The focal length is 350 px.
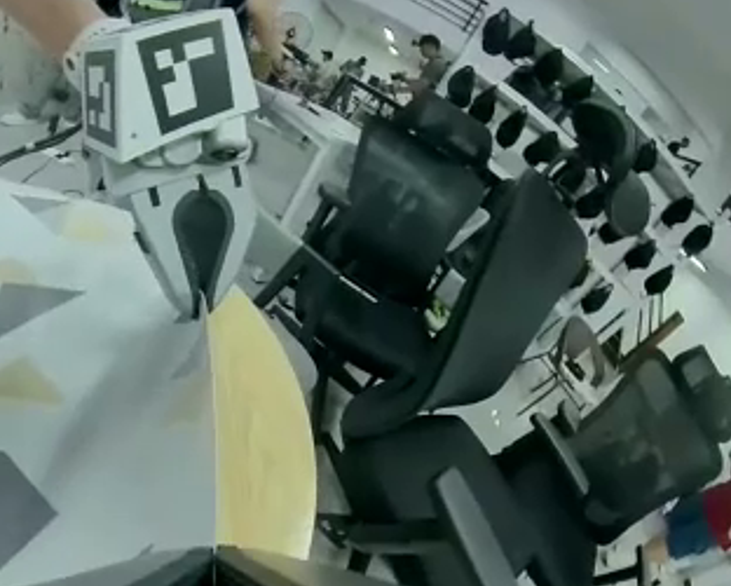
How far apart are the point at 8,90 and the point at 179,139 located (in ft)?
10.395

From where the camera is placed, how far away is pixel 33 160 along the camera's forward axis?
1.433 meters

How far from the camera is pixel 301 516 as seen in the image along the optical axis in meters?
0.239

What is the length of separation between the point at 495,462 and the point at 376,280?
2.427 feet

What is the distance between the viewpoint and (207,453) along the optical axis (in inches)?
8.98

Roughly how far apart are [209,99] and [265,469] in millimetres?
259

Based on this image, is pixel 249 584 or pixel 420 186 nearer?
pixel 249 584

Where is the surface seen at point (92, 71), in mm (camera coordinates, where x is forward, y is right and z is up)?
(151, -135, 136)

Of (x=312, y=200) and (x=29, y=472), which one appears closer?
(x=29, y=472)

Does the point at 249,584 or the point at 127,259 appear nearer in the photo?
the point at 249,584

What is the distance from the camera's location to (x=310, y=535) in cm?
23.4

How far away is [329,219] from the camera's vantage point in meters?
1.318

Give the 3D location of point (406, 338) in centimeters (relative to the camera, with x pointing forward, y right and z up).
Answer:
(117.4, 13.1, -14.1)

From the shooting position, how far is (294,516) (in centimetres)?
23.6

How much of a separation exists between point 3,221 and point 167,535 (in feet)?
1.263

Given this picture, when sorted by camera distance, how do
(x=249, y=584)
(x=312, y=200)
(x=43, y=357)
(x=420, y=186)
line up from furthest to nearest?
(x=312, y=200)
(x=420, y=186)
(x=43, y=357)
(x=249, y=584)

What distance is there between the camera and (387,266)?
139.2 centimetres

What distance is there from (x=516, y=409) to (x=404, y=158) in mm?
2019

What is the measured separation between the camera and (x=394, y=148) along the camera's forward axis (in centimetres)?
135.1

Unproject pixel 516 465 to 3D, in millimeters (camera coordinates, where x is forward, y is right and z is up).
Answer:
(1007, 469, -466)

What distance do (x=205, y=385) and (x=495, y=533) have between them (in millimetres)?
856

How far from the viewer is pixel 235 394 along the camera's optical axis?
28.7 centimetres

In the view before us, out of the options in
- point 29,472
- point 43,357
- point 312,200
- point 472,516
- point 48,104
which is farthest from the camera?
point 48,104
